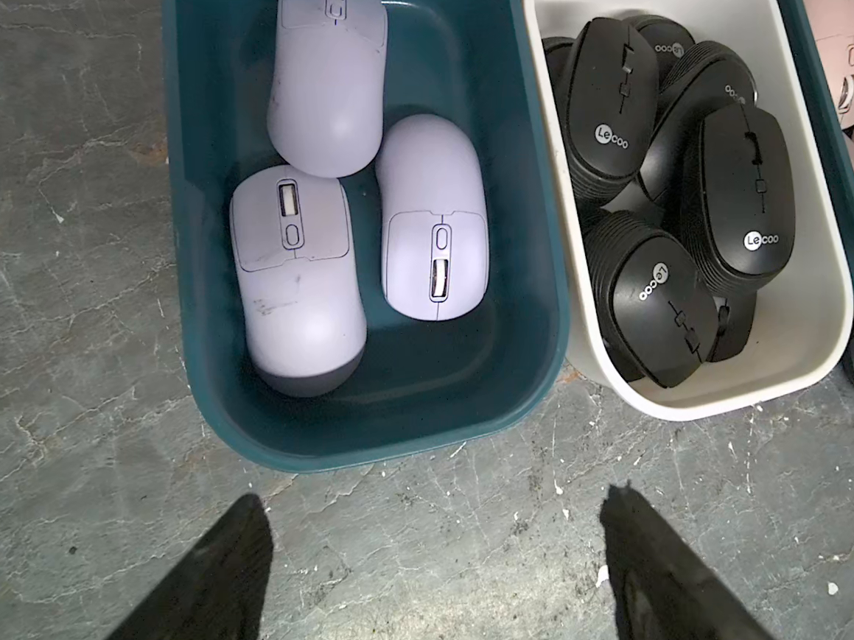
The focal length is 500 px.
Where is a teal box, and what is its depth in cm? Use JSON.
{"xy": [452, 379], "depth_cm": 27.3}
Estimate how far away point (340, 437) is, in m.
0.22
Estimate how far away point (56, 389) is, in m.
0.24
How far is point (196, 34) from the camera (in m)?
0.23
